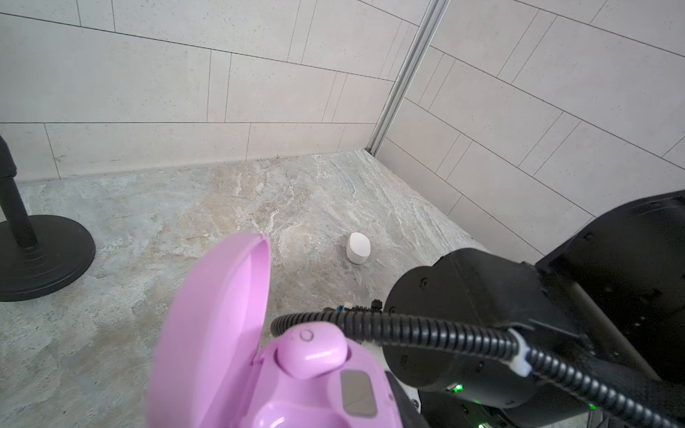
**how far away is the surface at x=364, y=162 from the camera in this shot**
84.7cm

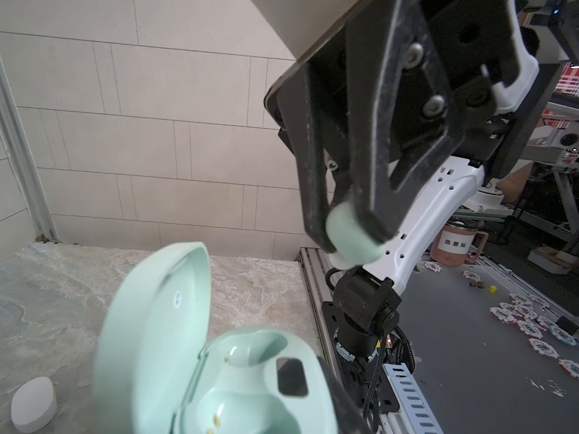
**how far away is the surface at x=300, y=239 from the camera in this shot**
71.5cm

